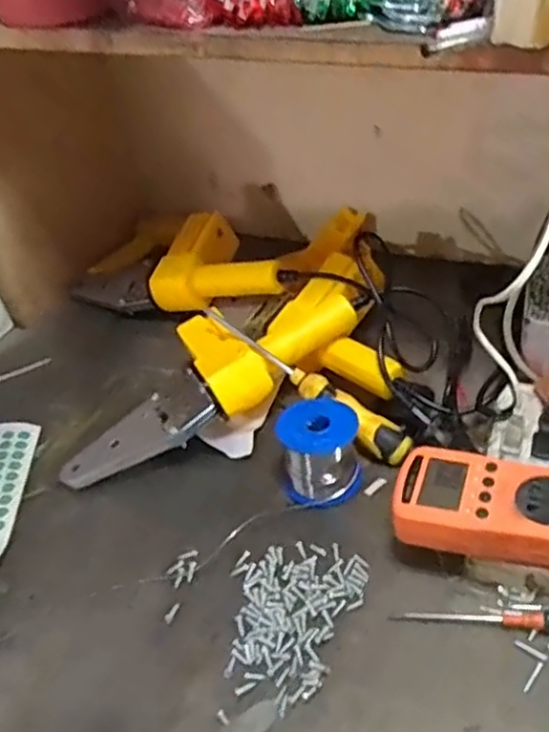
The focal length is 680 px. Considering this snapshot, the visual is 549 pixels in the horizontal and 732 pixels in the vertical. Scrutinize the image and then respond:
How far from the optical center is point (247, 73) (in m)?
0.78

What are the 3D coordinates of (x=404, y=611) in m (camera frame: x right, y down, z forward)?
(0.091, 0.169, 0.446)

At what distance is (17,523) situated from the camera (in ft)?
1.84

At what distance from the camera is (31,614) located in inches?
19.41

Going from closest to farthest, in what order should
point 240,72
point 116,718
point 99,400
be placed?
point 116,718 < point 99,400 < point 240,72

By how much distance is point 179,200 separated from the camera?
33.41 inches

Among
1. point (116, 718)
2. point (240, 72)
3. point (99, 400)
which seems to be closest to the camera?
point (116, 718)

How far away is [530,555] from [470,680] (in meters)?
0.09

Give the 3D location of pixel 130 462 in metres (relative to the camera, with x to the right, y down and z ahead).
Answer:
(-0.114, 0.083, 0.580)

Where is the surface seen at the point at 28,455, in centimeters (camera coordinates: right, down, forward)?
(-20.7, 8.2, 62.2)

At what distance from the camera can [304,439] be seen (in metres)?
0.51

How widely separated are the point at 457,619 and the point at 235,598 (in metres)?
0.15

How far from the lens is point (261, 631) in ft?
1.47

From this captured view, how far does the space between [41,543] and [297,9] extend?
0.42m

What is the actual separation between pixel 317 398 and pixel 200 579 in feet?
0.55

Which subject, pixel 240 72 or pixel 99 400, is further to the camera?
pixel 240 72

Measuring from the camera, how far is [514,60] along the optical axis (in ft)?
1.31

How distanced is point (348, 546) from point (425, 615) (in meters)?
0.08

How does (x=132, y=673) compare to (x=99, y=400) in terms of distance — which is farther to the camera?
(x=99, y=400)

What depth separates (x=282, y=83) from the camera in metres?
0.78

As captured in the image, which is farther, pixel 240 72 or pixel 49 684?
pixel 240 72

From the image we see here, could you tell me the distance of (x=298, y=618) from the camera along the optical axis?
0.45 metres

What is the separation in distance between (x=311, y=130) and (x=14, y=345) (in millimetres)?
406
